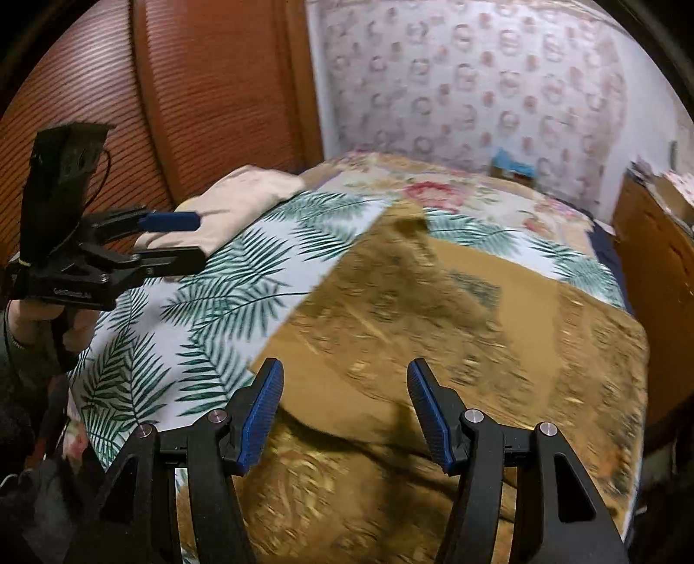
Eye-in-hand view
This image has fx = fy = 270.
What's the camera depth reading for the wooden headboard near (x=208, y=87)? 0.684 meters
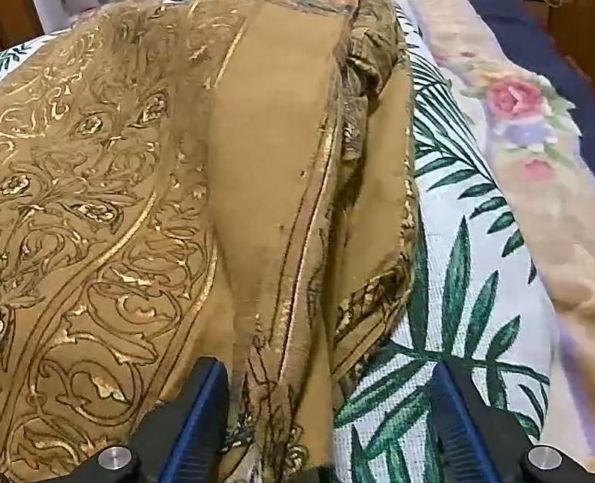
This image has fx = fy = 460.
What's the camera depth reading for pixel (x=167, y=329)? 0.134 meters
